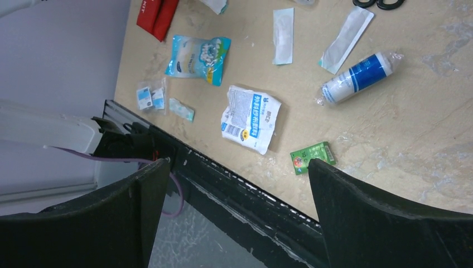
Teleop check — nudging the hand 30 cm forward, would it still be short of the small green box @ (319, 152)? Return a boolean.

false

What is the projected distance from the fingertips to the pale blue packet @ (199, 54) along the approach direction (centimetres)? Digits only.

35.3

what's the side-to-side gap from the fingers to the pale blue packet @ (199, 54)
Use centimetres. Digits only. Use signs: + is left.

8.2

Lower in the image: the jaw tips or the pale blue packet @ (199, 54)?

the jaw tips

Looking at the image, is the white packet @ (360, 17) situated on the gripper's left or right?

right

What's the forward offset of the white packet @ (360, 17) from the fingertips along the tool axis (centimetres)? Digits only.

24.5

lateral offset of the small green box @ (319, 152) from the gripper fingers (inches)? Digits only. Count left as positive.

-4.4

